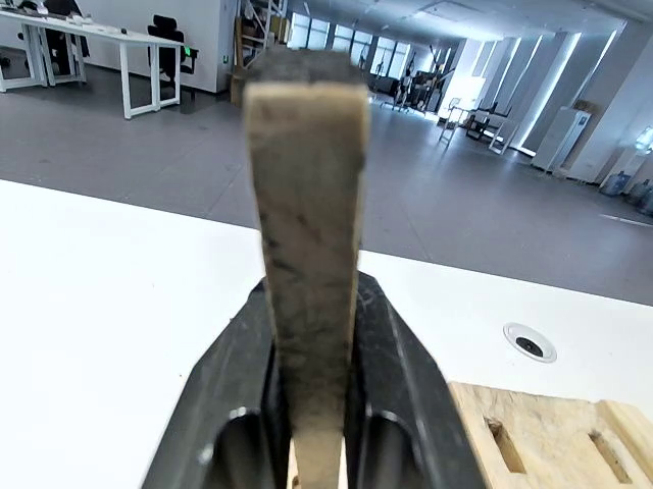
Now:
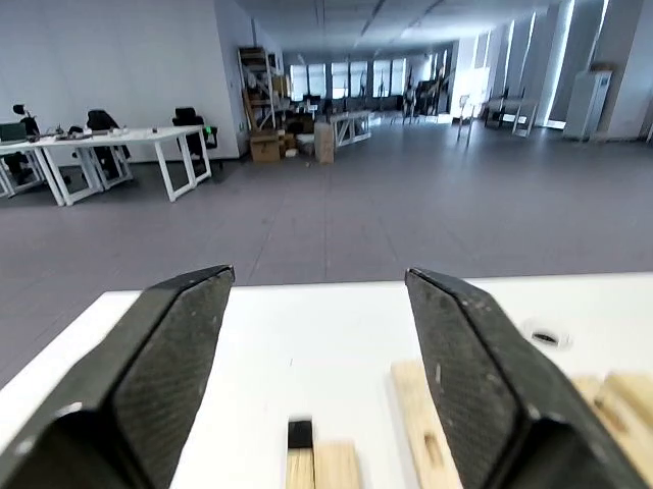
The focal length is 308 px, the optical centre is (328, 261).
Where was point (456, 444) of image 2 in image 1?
on the gripper
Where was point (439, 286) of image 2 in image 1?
on the gripper
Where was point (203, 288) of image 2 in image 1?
on the gripper
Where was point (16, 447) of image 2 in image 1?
on the gripper
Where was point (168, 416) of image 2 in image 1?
on the gripper
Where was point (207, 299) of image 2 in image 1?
on the gripper
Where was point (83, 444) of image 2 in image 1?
on the gripper
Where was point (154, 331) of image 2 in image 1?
on the gripper
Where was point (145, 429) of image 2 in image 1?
on the gripper
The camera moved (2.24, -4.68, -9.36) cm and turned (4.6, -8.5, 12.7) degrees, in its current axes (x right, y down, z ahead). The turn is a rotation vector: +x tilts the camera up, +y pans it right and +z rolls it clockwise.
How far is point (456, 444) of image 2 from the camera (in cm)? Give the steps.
Match in image 1: it moves with the camera, so can't triangulate
Depth by eye ≈ 6.9 cm
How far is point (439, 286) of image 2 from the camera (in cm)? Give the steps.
Match in image 1: it moves with the camera, so can't triangulate
Depth by eye ≈ 7.8 cm
